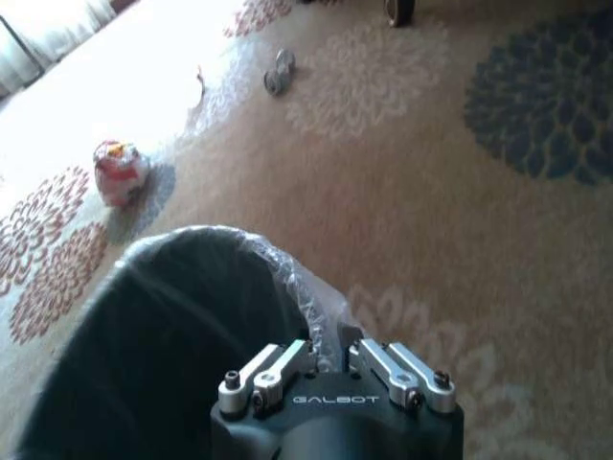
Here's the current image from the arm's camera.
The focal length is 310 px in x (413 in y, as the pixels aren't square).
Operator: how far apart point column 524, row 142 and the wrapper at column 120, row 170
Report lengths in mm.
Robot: Around 977 millimetres, point to point.
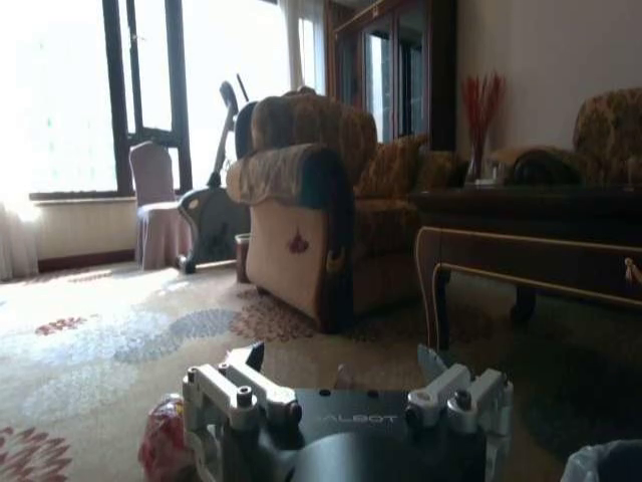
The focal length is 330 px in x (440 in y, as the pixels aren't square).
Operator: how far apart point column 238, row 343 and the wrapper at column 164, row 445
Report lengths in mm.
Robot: Around 701 millimetres, point to point.
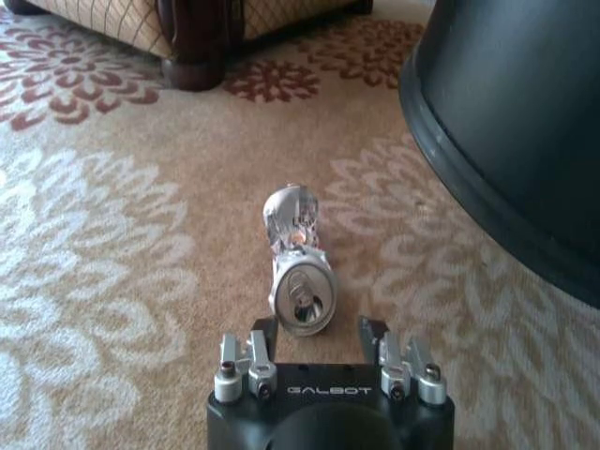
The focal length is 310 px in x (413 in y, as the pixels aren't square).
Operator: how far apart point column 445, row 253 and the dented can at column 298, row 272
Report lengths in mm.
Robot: Around 182 millimetres, point to point.
